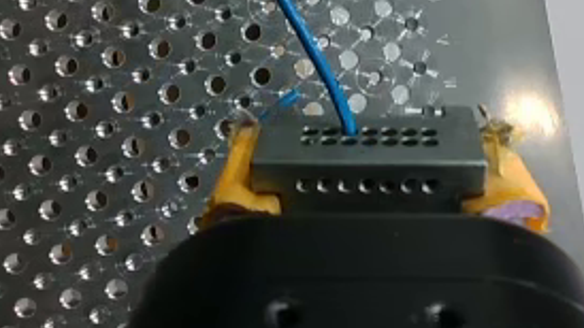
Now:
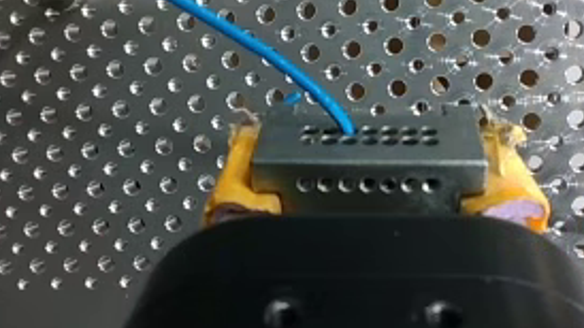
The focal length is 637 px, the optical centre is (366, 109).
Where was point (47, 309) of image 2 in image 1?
out of view
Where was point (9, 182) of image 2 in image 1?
out of view
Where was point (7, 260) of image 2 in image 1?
out of view
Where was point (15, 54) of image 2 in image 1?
out of view
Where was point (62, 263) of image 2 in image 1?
out of view
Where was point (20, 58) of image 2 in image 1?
out of view
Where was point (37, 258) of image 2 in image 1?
out of view
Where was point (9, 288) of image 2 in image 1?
out of view
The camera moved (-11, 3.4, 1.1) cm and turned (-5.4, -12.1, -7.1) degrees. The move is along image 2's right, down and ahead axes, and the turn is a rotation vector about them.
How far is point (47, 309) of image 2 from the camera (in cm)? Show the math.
Same point in image 1: out of view, so can't triangulate
Depth: about 34.4 cm
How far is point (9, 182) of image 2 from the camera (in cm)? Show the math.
Same point in image 1: out of view, so can't triangulate
Depth: about 33.8 cm
